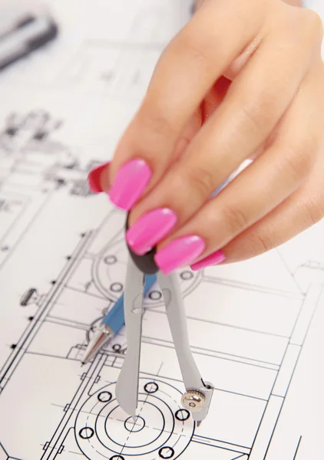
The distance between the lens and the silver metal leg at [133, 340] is 26.9 centimetres.
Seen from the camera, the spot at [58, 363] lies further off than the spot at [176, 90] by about 5.7 centimetres.
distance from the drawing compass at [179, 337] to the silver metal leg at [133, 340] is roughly 1.4 centimetres
